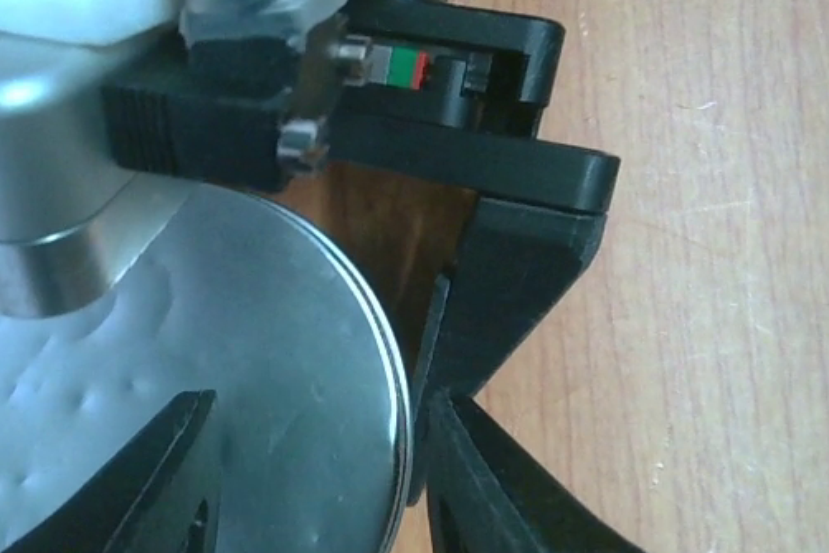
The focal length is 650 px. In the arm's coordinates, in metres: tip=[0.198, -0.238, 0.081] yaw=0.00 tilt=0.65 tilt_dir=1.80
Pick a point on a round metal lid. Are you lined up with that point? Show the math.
Round metal lid: at (245, 306)
Spot straight below the gripper: (333, 427)
Offset right in the image: about -0.014 m
Offset up in the image: about 0.019 m
Image right, in the arm's axes = (cos(yaw), sin(yaw)) = (cos(0.00), sin(0.00)) = (1.000, 0.000)
Image up, in the arm's axes = (-sin(yaw), cos(yaw)) = (0.000, 1.000)
Move = offset right * image right + offset up * image up = -0.014 * (1.000, 0.000) + 0.019 * (0.000, 1.000) = (-0.014, 0.019) m
Goal = tip + move = (0.198, -0.238) + (-0.014, 0.019) = (0.184, -0.219) m
Length of the move = sqrt((-0.014)^2 + 0.019^2) = 0.024 m
Lined up (within 0.02 m)? 0.024 >= 0.02, so no
